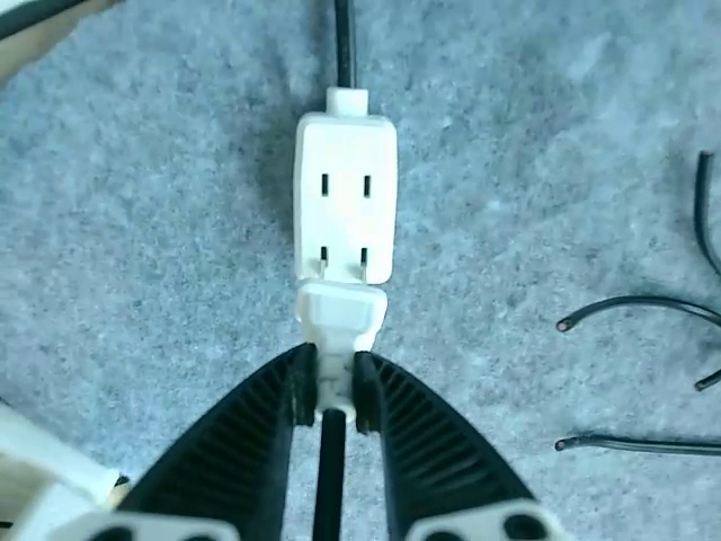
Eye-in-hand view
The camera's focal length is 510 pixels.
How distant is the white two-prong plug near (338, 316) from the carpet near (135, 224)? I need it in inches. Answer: 3 inches
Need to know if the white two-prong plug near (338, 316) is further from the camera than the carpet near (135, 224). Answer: no
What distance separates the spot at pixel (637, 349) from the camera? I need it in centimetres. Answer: 19 centimetres
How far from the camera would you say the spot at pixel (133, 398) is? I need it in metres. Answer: 0.19 metres
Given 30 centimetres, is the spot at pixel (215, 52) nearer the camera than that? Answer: yes
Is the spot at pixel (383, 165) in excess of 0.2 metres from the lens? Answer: no
